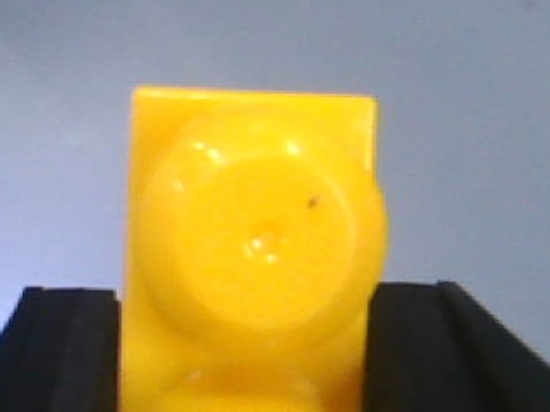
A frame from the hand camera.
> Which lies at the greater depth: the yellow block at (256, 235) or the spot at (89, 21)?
I'd go with the spot at (89, 21).
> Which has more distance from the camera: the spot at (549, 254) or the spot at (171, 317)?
The more distant is the spot at (549, 254).
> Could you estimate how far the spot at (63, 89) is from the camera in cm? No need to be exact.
I'd estimate 112 centimetres.
